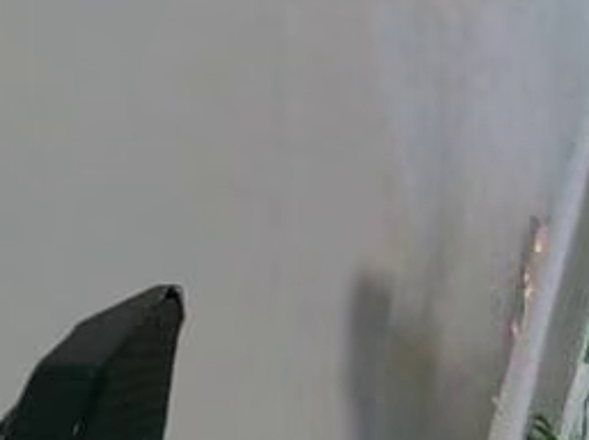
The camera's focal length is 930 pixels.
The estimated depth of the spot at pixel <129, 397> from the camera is 9 centimetres.
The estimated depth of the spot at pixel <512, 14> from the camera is 11 centimetres.
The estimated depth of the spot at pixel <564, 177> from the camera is 11 centimetres.
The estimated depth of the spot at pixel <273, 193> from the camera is 14 centimetres.
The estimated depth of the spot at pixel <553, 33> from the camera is 11 centimetres.
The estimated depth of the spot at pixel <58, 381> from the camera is 8 centimetres.
